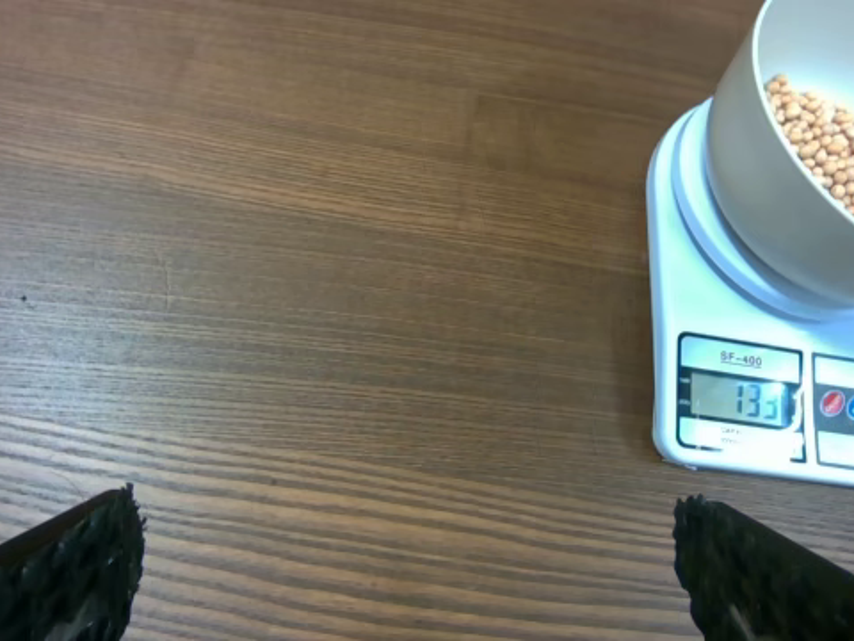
> How much lateral travel brings the tool tip in line with the scale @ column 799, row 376, in millimetres? Format: JSON Positive means right.
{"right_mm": 186}
> how far ahead along the gripper direction is the scale
In millimetres, please. Format: JSON
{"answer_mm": 172}
